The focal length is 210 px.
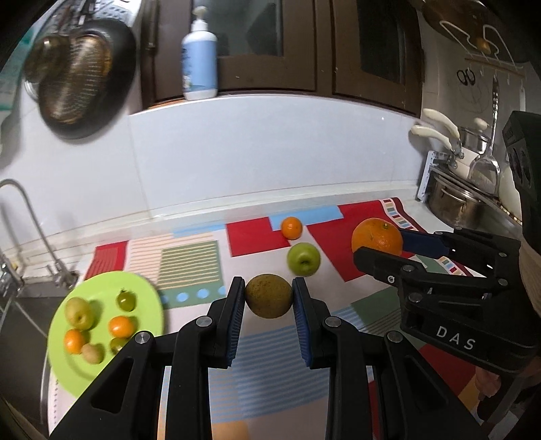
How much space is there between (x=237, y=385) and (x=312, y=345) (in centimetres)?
16.2

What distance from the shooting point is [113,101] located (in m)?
0.211

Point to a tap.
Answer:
(43, 237)

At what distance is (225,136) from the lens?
1.073 feet

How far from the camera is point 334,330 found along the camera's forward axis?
7.2cm

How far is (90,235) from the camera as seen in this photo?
323 millimetres

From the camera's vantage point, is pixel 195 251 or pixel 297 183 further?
pixel 297 183

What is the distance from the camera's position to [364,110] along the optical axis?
0.358 m

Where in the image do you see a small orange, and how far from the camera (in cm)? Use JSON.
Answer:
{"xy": [291, 228], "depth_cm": 36.0}

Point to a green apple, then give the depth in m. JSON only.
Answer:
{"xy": [304, 259], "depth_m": 0.281}

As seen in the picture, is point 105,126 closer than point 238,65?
Yes

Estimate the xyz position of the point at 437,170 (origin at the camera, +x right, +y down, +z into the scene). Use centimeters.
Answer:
(47.2, -16.5, 42.0)

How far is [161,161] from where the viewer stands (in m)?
0.316

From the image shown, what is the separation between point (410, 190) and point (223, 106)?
1.804 ft

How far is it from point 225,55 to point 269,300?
0.433 m

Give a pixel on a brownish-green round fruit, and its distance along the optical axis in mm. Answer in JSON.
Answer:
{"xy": [268, 295], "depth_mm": 104}

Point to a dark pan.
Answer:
(81, 78)

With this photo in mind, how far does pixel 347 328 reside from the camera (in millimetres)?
72

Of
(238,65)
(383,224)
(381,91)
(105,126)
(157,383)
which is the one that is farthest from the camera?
(381,91)

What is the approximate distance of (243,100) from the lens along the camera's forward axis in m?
0.298

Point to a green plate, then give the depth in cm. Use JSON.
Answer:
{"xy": [101, 287], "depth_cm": 24.9}

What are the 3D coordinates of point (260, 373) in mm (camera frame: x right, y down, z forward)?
(-8, 153, 183)

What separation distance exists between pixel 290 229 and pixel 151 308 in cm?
25.4
